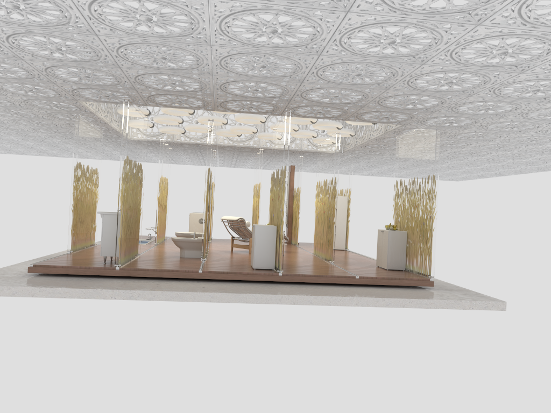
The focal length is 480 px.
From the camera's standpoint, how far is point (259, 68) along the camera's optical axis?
6.11 m

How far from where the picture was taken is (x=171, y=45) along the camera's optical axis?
5.39 meters

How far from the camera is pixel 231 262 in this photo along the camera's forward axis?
28.8ft

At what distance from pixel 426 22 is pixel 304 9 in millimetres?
1147

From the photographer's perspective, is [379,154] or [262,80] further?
[379,154]

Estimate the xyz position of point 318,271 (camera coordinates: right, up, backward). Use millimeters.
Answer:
(717, -1096, -8002)

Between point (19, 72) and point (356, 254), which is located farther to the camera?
point (356, 254)

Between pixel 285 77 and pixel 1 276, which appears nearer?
pixel 285 77

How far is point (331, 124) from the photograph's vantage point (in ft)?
35.8

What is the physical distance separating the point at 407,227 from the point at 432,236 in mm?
931

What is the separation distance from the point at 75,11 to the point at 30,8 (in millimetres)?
418

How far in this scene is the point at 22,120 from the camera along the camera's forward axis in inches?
437

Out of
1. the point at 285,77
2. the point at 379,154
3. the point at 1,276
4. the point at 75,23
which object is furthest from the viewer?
the point at 379,154

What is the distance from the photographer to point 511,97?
686 cm

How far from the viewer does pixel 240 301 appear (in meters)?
6.50

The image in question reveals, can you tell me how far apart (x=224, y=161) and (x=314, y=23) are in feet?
46.5

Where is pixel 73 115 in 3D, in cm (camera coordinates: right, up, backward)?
(-432, 194, -1023)

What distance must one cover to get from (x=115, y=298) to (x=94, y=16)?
349 cm

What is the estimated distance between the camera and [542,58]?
5198 millimetres

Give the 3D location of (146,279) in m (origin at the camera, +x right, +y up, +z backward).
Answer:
(-1.96, -1.12, -7.27)

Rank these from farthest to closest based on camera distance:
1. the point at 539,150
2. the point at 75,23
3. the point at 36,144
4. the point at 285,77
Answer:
the point at 36,144, the point at 539,150, the point at 285,77, the point at 75,23

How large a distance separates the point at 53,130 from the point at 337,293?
9.41 meters

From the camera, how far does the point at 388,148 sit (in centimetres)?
1259
